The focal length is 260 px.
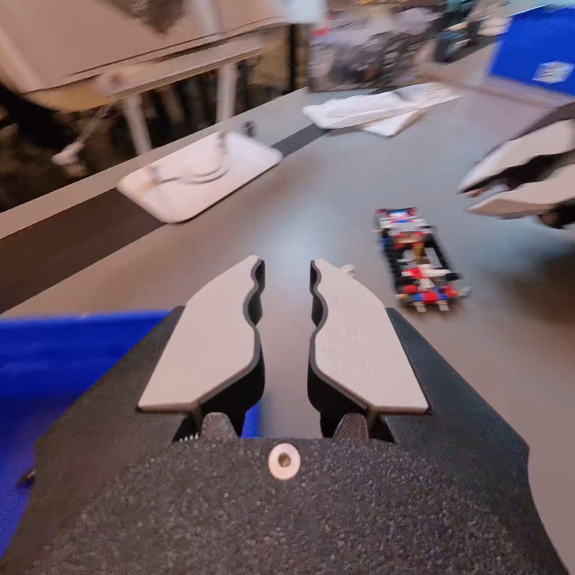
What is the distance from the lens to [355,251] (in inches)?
12.81

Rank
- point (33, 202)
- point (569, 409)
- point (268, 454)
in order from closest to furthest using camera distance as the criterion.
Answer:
point (268, 454)
point (569, 409)
point (33, 202)

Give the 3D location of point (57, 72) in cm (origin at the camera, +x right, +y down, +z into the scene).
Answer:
(-19.9, -18.6, 22.3)

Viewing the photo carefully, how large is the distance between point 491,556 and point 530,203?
269 mm

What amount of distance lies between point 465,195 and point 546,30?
50.7cm

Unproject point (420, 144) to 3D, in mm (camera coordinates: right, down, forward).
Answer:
(240, -259, 464)

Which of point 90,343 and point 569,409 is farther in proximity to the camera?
point 569,409

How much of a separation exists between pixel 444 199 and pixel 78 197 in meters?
0.549

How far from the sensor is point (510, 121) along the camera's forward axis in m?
0.499

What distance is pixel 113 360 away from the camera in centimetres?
20.1

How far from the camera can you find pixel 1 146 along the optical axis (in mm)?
1919

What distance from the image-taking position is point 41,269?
0.323m

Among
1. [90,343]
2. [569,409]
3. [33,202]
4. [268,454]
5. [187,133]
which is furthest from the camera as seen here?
[187,133]

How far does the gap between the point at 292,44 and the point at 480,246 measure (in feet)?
8.310

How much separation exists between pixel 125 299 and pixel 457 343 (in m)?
0.349

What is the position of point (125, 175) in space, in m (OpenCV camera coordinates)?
(-0.269, -0.188, 0.434)

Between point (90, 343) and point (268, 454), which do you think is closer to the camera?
point (268, 454)

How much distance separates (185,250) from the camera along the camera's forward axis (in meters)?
0.335

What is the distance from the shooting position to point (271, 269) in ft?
1.028

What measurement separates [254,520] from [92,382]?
0.245 m

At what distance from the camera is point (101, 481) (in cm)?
5.0

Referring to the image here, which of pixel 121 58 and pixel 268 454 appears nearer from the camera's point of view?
pixel 268 454

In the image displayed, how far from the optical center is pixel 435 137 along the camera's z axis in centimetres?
47.5
